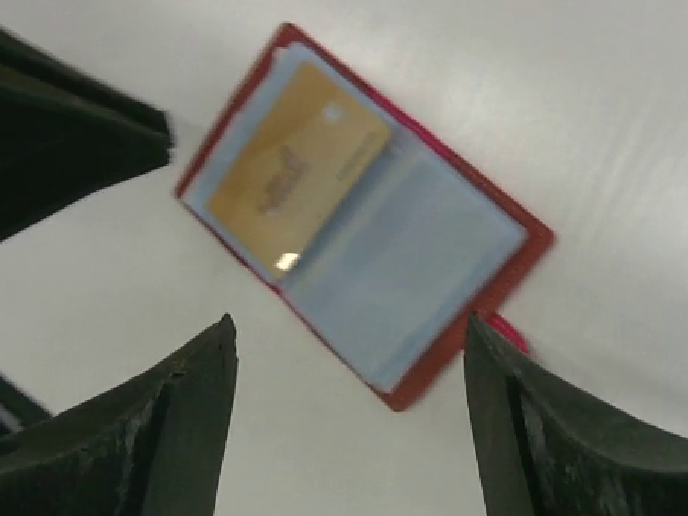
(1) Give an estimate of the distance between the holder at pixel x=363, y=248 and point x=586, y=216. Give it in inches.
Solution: 3.8 inches
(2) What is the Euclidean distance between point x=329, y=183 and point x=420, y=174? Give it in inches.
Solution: 1.6 inches
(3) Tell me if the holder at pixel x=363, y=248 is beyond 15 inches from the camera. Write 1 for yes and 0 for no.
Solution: 0
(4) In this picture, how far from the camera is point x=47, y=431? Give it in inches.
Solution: 3.4 inches
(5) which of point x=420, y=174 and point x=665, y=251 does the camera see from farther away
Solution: point x=420, y=174
